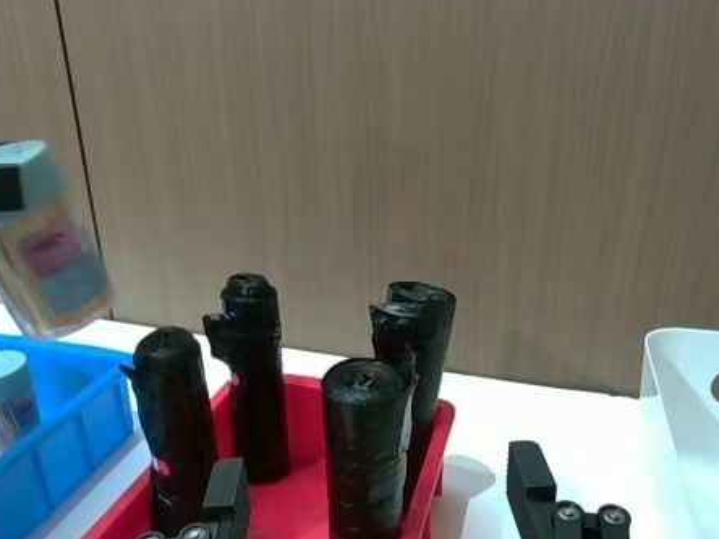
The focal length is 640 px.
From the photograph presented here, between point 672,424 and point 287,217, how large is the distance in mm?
392

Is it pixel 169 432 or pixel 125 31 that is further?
pixel 125 31

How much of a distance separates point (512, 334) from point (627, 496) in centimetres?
18.4

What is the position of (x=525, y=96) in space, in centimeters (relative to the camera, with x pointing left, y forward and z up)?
(-13.9, 53.2, 14.5)

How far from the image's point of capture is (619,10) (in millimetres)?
488

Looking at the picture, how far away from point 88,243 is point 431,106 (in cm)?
34.9

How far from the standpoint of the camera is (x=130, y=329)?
2.447 ft

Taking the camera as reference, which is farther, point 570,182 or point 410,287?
point 570,182

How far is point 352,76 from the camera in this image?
57.4 centimetres

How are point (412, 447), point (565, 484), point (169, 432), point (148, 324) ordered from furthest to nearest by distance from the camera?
point (148, 324)
point (565, 484)
point (412, 447)
point (169, 432)

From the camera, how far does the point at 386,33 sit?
55.1 centimetres

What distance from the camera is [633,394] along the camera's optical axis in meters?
0.595

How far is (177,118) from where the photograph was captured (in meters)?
0.646

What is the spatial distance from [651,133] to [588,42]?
8.9cm

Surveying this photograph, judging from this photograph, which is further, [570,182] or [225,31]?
[225,31]

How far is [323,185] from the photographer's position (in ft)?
2.037

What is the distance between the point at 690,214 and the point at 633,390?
0.577 feet

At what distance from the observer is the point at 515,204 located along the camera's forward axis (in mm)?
567

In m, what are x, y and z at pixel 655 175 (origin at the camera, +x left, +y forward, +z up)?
(-0.243, 0.520, 0.077)

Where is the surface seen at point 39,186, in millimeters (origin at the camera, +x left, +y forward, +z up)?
(135, 268, 35)

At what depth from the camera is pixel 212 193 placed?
663 mm

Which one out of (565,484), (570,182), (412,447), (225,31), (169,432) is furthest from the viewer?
(225,31)

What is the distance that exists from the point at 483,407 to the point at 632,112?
0.286 meters
